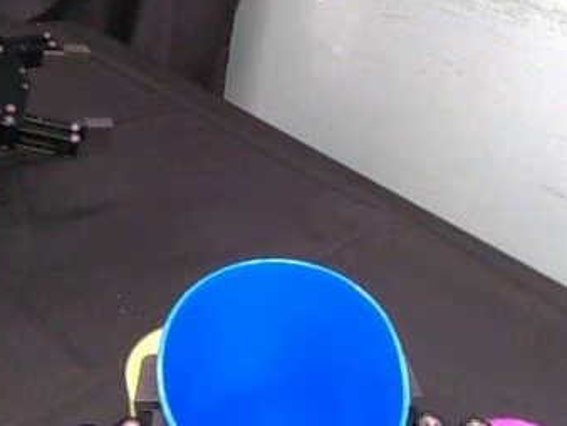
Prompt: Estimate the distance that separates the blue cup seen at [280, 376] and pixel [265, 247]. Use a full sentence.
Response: The estimated distance from pixel [265, 247] to the blue cup seen at [280, 376] is 33.7 cm.

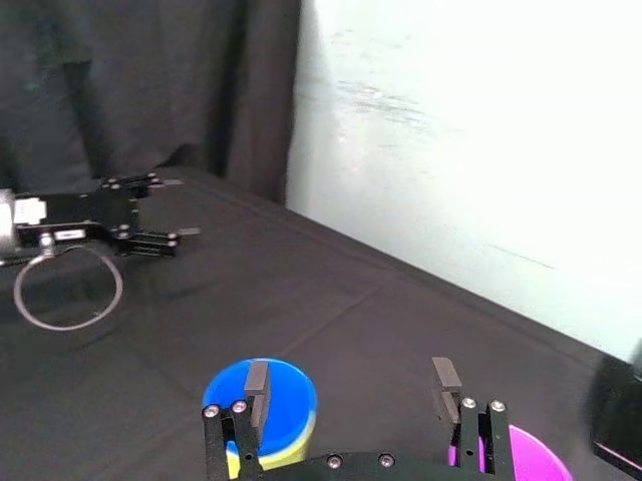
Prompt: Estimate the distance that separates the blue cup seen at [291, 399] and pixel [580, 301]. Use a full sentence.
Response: The estimated distance from pixel [580, 301] to the blue cup seen at [291, 399] is 62.0 cm.

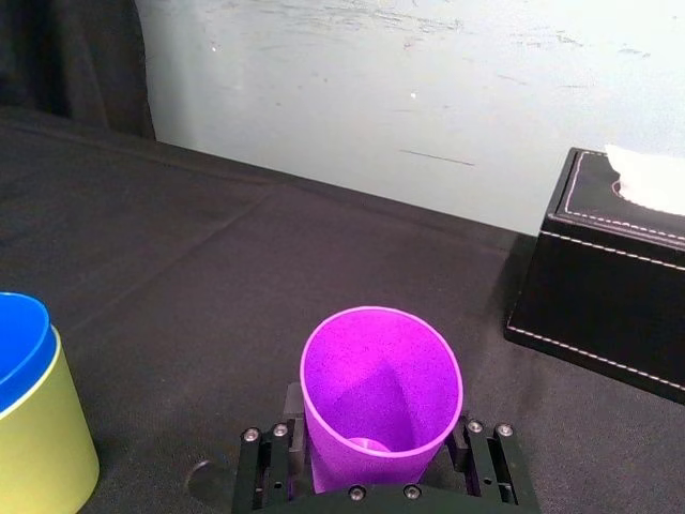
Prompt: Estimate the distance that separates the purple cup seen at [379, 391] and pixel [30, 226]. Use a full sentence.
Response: The estimated distance from pixel [30, 226] to the purple cup seen at [379, 391] is 37.8 cm.

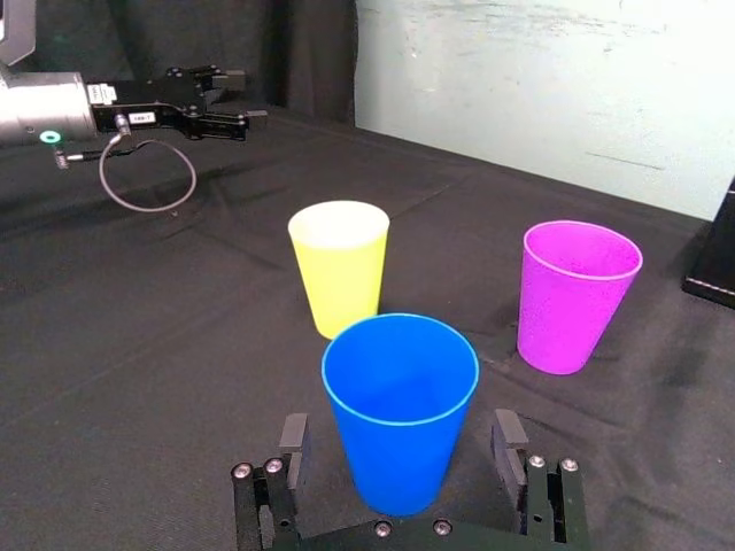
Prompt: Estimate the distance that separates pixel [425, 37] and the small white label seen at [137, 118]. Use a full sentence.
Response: The estimated distance from the small white label seen at [137, 118] to pixel [425, 37] is 66.7 cm.

